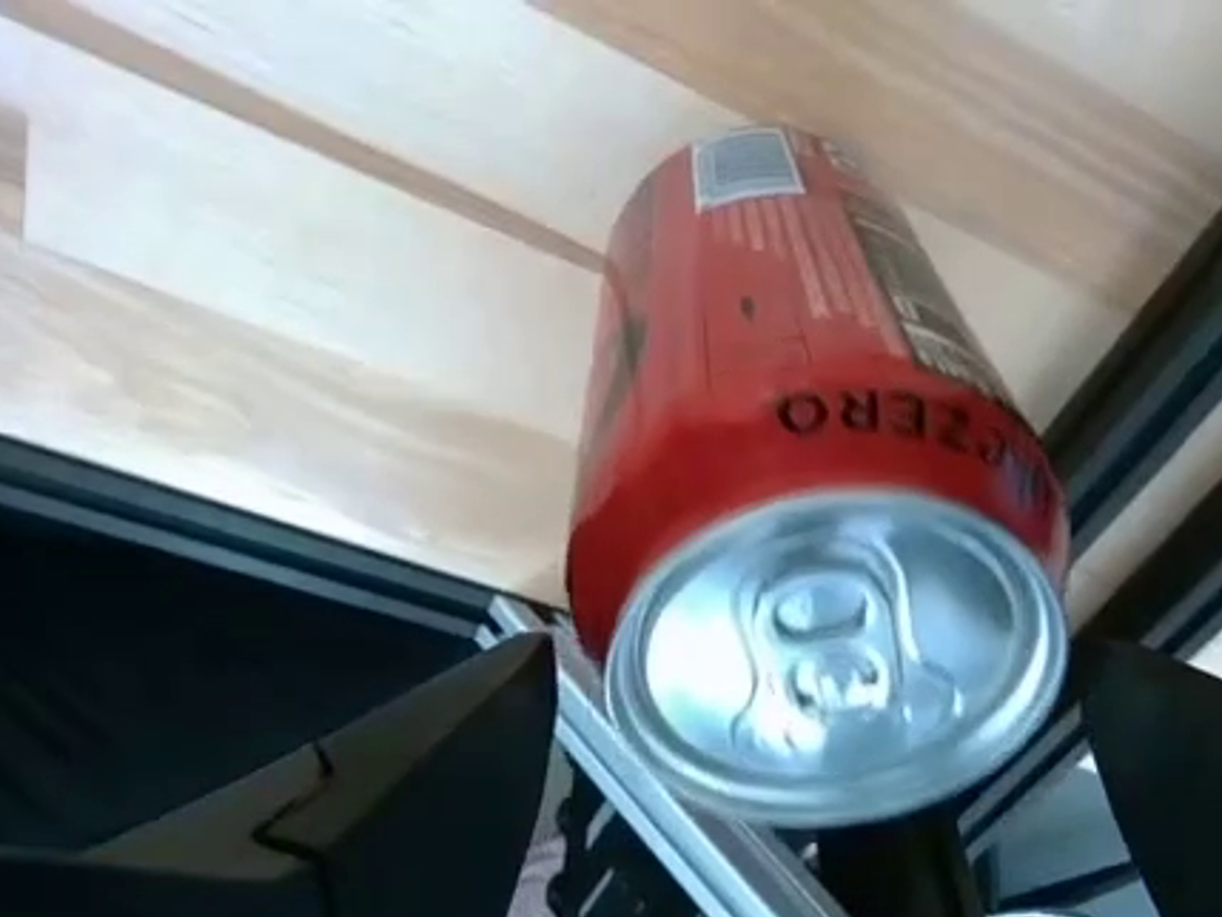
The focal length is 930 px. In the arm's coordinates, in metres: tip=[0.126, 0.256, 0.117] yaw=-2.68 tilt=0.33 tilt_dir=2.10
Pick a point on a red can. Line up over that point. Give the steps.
Red can: at (801, 428)
Spot straight below the gripper: (831, 674)
Gap right in the image ≈ -0.004 m
Gap up in the image ≈ 0.029 m
Image right, in the arm's axes = (cos(yaw), sin(yaw)) = (cos(-2.68), sin(-2.68)) = (-0.895, -0.445)
Image up, in the arm's axes = (-sin(yaw), cos(yaw)) = (0.445, -0.895)
Move = gap right × image right + gap up × image up = -0.004 × (-0.895, -0.445) + 0.029 × (0.445, -0.895) = (0.016, -0.024) m
Target = tip + move = (0.126, 0.256) + (0.016, -0.024) = (0.142, 0.232) m
Length of the move = √(0.016² + (-0.024)²) = 0.029 m
Lined up already (within 0.02 m)? 0.029 ≥ 0.02, so no
